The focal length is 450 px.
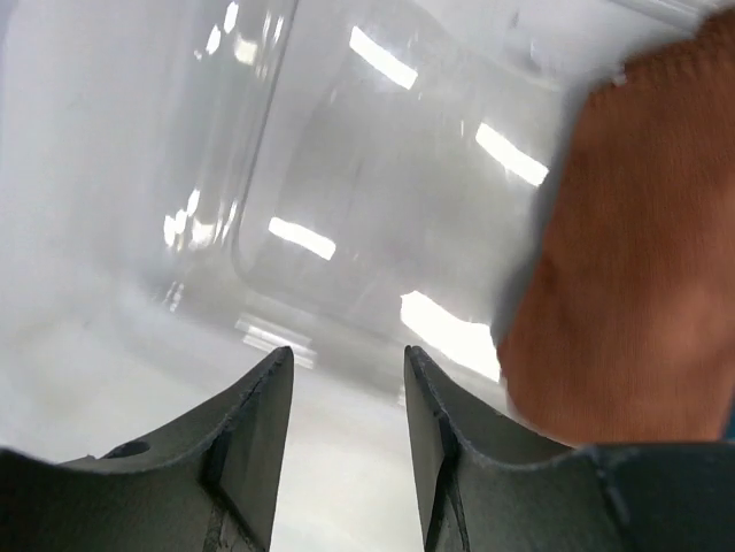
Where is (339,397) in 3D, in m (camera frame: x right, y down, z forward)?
(-0.020, 0.066, 0.250)

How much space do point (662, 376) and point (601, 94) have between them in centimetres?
10.7

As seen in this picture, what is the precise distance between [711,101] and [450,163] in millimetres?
95

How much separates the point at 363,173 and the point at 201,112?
0.081 m

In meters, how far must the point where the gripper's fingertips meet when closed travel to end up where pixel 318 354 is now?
0.099

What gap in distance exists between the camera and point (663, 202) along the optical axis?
5.63 inches

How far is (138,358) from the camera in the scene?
0.259m

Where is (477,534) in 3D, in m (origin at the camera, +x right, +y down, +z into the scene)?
(0.014, 0.035, 0.061)

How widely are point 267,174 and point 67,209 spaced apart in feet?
0.372

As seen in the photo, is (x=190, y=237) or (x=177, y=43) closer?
(x=177, y=43)

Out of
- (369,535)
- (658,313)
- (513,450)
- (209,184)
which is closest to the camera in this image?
(513,450)

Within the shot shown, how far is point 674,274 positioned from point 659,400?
45 mm

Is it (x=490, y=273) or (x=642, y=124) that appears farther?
(x=490, y=273)

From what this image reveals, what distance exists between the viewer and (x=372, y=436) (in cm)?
25.6

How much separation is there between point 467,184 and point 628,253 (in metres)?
0.076

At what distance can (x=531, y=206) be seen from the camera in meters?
0.203

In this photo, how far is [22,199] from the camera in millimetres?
235

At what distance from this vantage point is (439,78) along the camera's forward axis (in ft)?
0.623

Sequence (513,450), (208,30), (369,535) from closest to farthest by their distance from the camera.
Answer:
(513,450) < (208,30) < (369,535)

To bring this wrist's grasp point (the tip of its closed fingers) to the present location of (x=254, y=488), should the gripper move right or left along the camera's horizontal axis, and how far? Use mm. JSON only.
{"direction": "left", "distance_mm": 18}

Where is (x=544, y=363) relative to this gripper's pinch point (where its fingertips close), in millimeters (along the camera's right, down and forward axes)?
(76, 9, 29)

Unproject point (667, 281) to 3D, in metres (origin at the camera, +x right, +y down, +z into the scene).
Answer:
(0.095, 0.000, 0.144)

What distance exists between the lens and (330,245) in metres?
0.221

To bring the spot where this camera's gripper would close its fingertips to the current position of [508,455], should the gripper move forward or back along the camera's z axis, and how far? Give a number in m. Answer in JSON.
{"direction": "back", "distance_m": 0.083}

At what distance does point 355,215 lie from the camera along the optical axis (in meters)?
0.215

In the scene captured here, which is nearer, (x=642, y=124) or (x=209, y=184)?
(x=642, y=124)

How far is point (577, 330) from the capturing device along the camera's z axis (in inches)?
6.53
